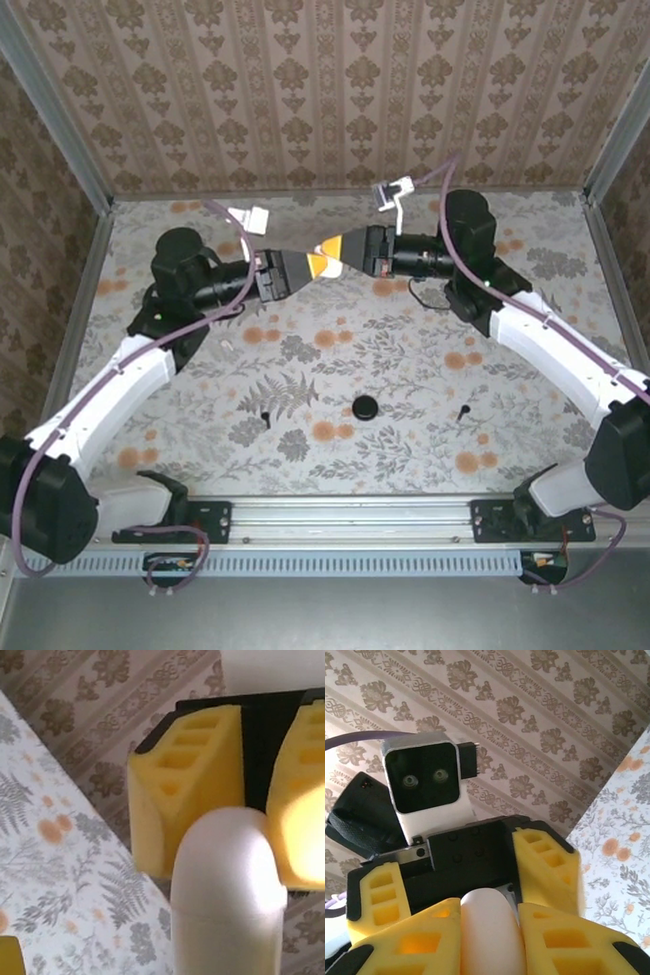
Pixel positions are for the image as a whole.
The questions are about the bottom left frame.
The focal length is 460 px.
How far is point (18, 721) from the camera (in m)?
0.74
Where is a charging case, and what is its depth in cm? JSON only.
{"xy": [227, 928], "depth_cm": 8.4}
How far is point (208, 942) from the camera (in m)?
0.09
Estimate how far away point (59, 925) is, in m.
0.55
